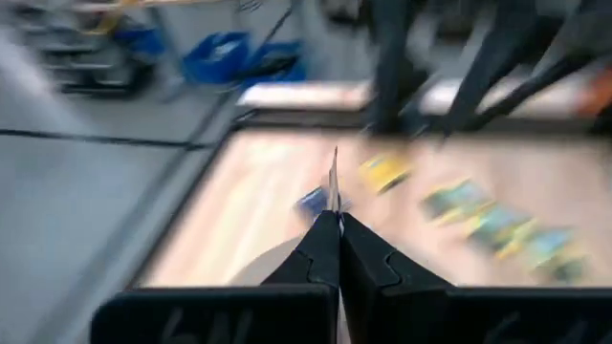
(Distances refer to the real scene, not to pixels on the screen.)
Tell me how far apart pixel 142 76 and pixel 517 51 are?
3.203m

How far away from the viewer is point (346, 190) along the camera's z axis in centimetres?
56.7

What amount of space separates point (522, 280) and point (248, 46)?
2722 mm

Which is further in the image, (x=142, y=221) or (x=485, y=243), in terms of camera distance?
(x=142, y=221)

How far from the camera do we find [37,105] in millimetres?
2848

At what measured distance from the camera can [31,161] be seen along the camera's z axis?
2254mm

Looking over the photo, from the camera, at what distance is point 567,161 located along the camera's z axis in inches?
21.08

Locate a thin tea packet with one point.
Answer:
[334, 182]

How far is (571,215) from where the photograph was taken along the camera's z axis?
0.466 m

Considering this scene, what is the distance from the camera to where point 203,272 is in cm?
49.7

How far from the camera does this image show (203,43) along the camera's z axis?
2.746 m

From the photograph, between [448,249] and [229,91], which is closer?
[448,249]

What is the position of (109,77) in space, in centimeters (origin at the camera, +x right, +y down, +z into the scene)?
(-167.1, -81.4, 257.5)

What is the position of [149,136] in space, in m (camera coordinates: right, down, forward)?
(-1.164, -0.283, 2.256)

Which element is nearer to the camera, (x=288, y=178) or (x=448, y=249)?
(x=448, y=249)

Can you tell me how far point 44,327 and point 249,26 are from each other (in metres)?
2.976

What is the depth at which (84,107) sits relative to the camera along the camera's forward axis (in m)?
2.705

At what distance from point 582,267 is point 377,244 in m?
0.496
